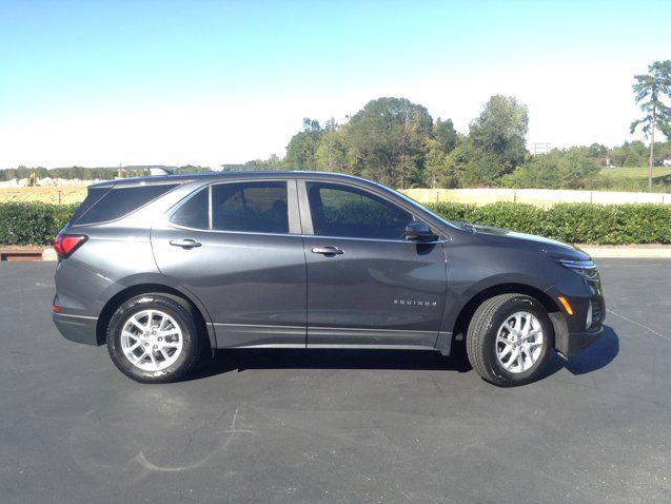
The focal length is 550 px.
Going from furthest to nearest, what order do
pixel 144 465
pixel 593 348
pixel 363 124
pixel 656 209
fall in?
pixel 363 124 → pixel 656 209 → pixel 593 348 → pixel 144 465

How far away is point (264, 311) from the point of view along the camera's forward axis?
4.69 metres

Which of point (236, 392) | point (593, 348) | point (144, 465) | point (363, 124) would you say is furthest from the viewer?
point (363, 124)

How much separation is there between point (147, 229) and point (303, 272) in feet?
4.66

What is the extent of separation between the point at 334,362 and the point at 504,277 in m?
1.85

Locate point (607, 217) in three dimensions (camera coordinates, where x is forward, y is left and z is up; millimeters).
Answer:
(13087, -6505, 820)

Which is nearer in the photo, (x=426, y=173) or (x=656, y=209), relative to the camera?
(x=656, y=209)

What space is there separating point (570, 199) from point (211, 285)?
48.6 m

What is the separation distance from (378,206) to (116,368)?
9.55ft

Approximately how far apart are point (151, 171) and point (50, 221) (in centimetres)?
862

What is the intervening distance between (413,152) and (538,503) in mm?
67301

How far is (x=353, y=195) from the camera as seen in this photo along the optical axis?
194 inches

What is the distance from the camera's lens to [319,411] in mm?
4238

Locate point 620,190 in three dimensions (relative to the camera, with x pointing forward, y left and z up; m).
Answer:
(61.65, -32.19, 6.95)

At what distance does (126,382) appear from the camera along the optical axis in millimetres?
4846

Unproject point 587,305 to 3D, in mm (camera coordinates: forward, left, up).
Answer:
(4744, -2184, -461)

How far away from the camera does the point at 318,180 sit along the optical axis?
4.93m

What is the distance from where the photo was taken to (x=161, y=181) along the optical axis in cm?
497

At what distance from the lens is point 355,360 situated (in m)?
5.48

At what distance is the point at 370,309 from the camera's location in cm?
466

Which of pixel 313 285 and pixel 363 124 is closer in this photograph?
pixel 313 285

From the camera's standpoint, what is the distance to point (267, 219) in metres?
4.83
